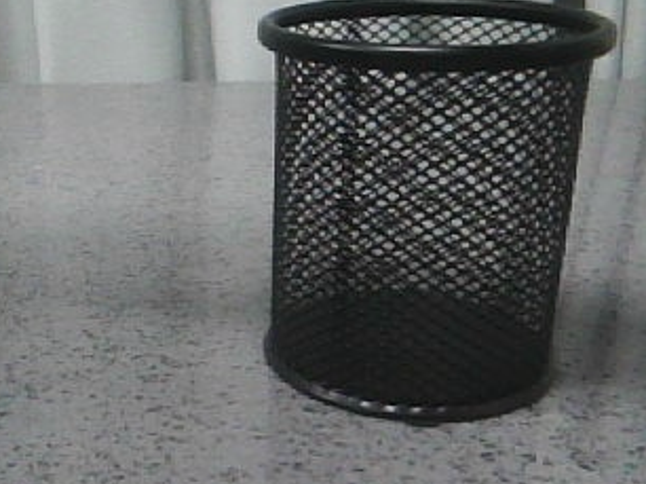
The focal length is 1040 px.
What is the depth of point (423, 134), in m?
0.241
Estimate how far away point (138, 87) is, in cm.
67.5
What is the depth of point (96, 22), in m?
0.658
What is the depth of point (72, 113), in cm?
68.0
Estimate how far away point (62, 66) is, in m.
0.671
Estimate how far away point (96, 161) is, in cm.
69.1
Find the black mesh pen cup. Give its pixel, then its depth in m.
(429, 146), 0.243 m
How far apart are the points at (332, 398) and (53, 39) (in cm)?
45.2
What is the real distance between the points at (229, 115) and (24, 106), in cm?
14.4
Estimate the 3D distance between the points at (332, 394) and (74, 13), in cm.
44.9
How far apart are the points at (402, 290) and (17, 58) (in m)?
0.512
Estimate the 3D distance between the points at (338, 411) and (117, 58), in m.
0.447
